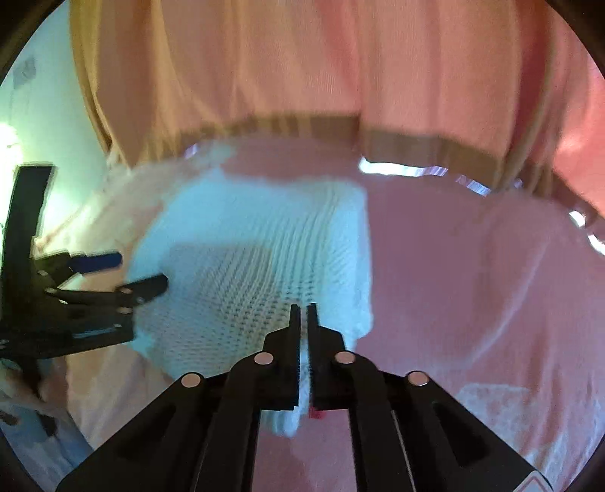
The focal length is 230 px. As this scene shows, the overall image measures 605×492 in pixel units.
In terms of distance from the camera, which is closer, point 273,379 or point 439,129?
point 273,379

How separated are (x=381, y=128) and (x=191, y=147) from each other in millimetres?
443

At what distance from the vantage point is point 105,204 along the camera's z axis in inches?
16.70

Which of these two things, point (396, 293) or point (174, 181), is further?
point (174, 181)

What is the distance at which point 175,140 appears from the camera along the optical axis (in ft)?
1.500

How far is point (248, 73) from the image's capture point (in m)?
0.329

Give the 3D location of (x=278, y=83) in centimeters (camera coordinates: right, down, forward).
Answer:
(-4.3, -31.0, 34.0)

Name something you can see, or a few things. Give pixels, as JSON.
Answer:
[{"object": "pale wall", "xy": [49, 125]}]

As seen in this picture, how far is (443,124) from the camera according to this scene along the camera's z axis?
10.79 inches

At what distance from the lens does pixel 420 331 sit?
0.611ft

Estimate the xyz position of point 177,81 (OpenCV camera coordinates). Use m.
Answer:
(-0.261, -0.362, 0.337)

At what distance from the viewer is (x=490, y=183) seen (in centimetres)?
29.7

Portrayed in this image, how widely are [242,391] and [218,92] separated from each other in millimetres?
502

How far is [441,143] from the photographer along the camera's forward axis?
30.3cm

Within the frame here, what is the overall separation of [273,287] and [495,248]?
0.291 m

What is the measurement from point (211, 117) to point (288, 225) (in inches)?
15.34

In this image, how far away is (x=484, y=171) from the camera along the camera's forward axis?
0.948ft

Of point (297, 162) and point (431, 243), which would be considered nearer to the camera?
point (431, 243)
